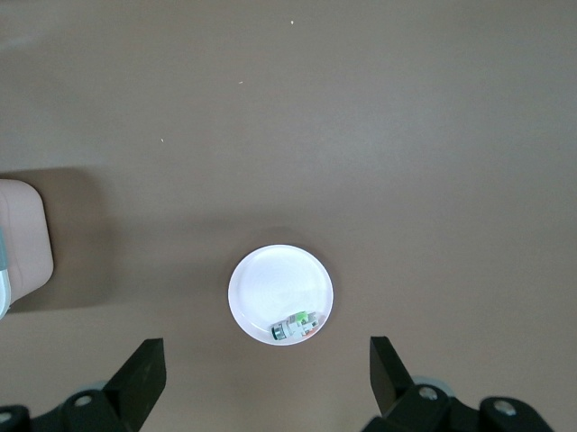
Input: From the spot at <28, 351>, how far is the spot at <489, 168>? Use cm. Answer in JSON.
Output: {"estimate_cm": 90.3}
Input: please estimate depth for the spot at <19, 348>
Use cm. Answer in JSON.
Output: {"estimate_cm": 65.7}
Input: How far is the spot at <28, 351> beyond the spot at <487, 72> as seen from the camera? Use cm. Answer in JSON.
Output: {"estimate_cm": 9.2}
